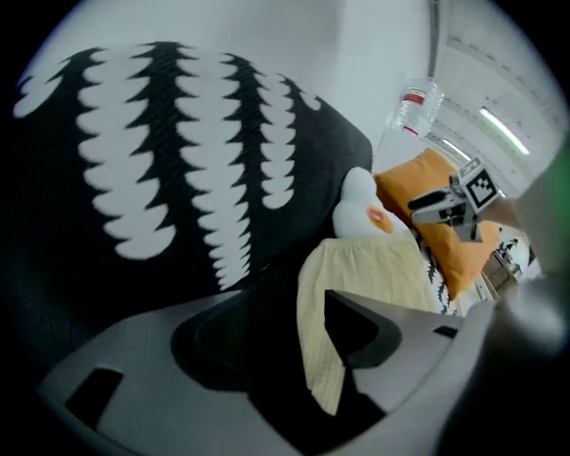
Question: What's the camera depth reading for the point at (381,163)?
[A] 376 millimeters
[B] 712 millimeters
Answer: B

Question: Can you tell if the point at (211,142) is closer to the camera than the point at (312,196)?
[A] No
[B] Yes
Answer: B

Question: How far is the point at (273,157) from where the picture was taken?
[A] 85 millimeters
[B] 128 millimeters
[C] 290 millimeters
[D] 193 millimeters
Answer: B

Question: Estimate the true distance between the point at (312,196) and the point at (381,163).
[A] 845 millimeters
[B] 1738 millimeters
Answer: A

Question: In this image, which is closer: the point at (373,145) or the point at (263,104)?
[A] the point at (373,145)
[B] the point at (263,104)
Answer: B

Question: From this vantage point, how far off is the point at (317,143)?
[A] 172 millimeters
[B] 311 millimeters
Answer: A

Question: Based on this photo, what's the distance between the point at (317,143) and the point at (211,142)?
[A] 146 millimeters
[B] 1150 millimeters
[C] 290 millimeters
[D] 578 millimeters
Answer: A

